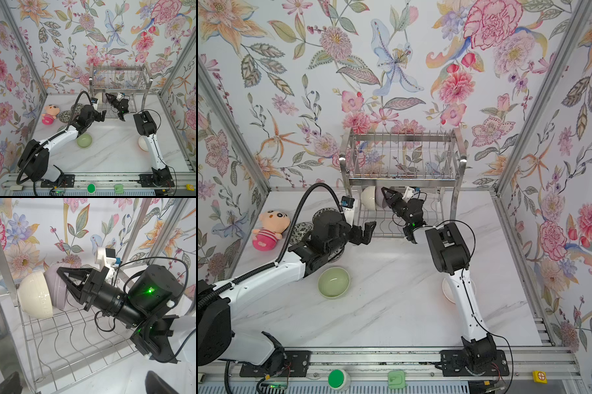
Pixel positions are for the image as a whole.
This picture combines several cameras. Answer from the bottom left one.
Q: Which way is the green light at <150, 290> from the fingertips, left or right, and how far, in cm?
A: right by 10.8 centimeters
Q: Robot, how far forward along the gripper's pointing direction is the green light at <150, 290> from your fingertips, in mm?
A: roughly 128 millimeters
